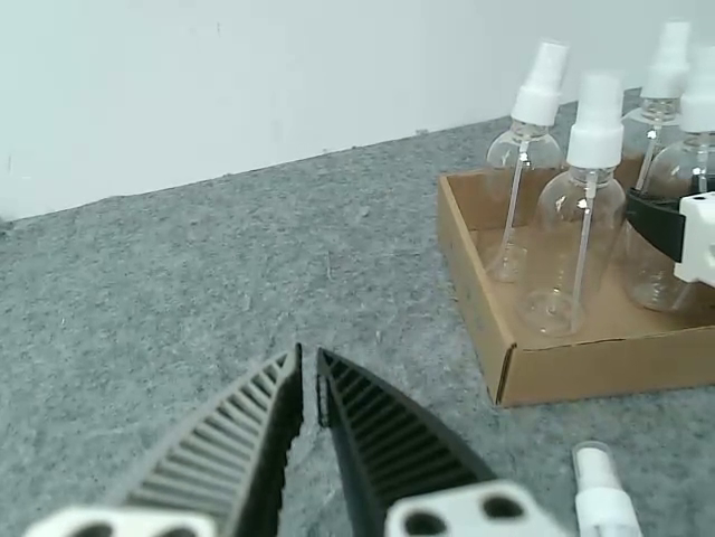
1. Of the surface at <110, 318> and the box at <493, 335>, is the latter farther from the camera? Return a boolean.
False
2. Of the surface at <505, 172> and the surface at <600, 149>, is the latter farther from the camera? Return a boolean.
False
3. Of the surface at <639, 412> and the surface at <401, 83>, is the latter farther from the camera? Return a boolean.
True
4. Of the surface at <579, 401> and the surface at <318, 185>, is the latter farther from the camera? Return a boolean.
True
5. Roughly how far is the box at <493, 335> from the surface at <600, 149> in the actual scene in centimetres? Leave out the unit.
10.0
